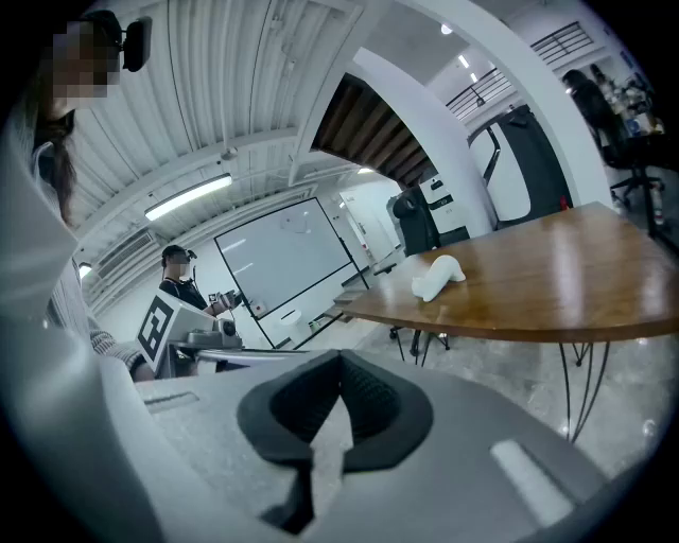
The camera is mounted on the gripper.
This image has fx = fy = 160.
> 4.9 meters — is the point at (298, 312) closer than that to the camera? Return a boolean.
true
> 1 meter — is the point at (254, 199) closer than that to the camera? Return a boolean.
false
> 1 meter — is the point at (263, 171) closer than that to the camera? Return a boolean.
false
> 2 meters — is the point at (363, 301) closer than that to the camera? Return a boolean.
true
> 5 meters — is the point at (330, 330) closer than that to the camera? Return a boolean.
true
